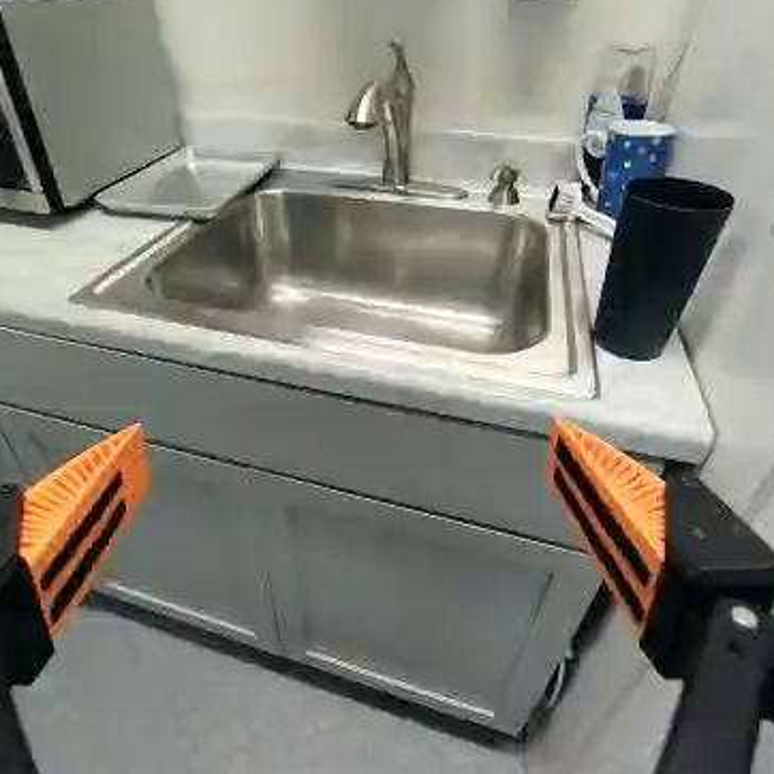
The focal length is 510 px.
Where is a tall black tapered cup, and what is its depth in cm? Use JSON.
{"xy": [672, 221], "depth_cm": 43.4}
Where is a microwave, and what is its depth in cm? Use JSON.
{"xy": [35, 99], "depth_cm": 72.5}
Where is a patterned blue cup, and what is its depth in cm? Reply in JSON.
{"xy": [638, 152], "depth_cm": 71.6}
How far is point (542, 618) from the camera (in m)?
0.675
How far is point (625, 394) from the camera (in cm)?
48.9
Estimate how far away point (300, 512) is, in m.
0.726
